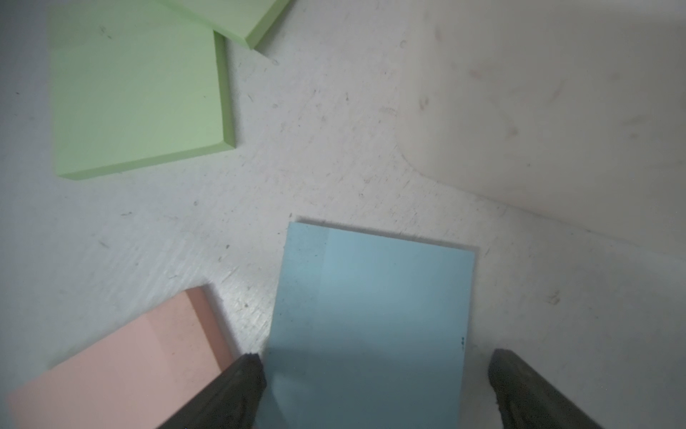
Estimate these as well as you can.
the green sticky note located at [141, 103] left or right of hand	left
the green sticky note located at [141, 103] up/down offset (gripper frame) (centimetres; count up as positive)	8
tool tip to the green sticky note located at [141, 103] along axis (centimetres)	6
